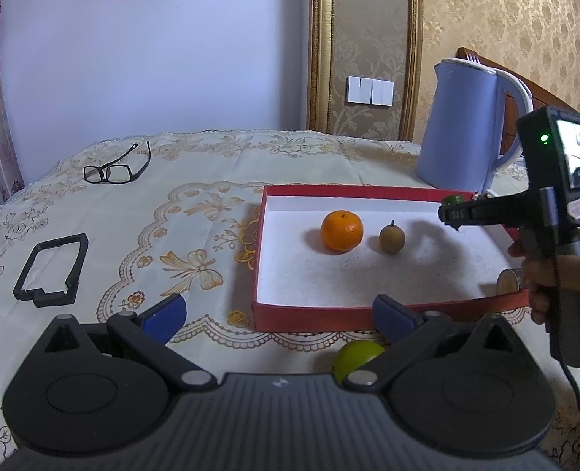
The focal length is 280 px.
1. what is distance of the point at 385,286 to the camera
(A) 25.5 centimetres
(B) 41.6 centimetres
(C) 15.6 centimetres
(A)
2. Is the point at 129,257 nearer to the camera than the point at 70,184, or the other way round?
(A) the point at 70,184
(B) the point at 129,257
(B)
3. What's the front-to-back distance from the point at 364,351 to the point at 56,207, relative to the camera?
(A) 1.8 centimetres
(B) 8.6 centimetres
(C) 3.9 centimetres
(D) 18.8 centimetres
(D)
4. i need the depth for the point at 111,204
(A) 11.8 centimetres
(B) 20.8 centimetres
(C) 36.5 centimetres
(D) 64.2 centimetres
(C)
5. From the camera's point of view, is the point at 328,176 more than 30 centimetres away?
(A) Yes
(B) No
(A)
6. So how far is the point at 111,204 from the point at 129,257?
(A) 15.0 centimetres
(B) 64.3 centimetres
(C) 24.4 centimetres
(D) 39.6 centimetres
(A)
